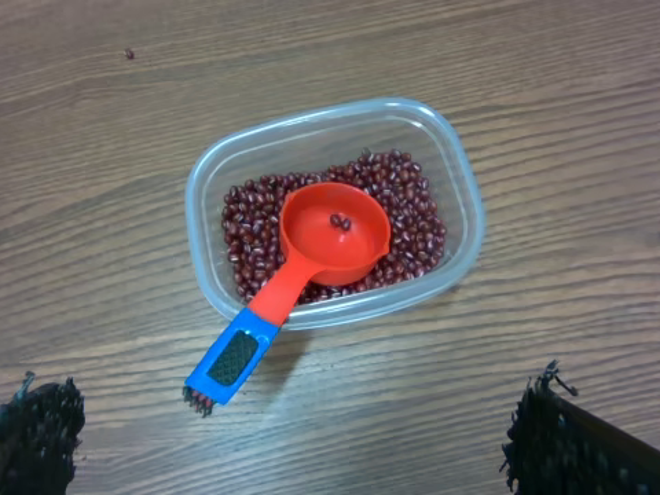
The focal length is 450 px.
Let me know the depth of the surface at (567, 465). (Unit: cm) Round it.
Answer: It's 8cm away.
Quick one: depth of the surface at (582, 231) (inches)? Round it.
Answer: That's 12in.
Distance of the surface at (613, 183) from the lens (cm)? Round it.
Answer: The depth is 33cm.
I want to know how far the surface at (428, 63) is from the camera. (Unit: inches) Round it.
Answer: I'd estimate 14in.
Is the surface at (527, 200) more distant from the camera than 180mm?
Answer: yes
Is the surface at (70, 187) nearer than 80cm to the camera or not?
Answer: yes
